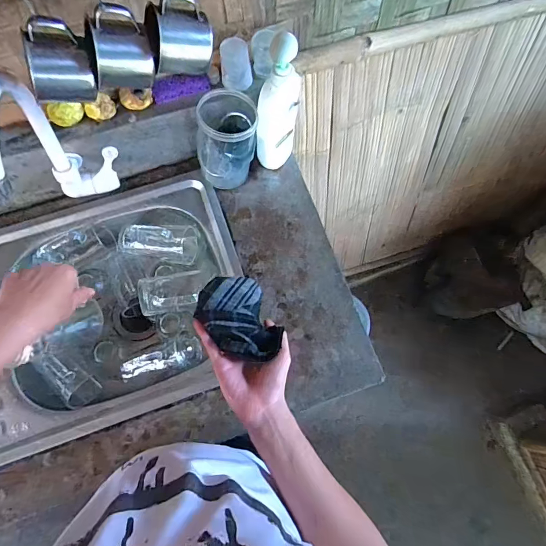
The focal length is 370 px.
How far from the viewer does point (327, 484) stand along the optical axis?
1.446 feet

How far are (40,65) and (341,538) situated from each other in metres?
0.598

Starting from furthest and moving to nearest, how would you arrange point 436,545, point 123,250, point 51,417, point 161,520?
1. point 436,545
2. point 123,250
3. point 51,417
4. point 161,520

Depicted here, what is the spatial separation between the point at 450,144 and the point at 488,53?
0.236 m

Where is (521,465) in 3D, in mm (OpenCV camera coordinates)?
(836, 645, 1250)

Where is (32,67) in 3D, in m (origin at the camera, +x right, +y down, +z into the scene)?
(-0.244, -0.208, 0.378)

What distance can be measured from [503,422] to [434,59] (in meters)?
1.203

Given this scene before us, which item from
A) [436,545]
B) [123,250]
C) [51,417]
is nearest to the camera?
[51,417]

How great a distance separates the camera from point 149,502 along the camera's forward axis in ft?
1.122

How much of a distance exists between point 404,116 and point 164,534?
90.1cm

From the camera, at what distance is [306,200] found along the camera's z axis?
70.4cm

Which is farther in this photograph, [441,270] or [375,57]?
[441,270]

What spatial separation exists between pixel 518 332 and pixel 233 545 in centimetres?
158.7

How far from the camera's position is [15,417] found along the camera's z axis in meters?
0.586

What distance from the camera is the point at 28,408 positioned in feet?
1.937

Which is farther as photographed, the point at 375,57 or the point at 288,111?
the point at 375,57

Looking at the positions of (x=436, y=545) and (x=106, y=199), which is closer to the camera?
(x=106, y=199)

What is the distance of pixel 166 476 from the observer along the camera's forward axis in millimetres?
381

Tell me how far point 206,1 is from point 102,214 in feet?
1.300

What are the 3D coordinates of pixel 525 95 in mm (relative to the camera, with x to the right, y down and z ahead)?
(624, -438, 920)

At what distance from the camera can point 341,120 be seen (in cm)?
82.8

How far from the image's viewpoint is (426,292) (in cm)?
150.5

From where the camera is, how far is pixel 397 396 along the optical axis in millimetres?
1440
